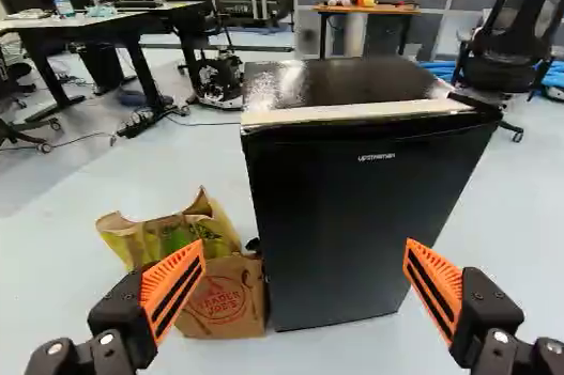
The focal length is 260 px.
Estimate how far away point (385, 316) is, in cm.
94.4
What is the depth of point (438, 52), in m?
2.869
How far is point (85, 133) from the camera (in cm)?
205.9
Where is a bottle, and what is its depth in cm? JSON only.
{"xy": [63, 6], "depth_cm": 152.6}
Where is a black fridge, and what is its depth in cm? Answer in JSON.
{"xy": [361, 151], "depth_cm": 43.8}
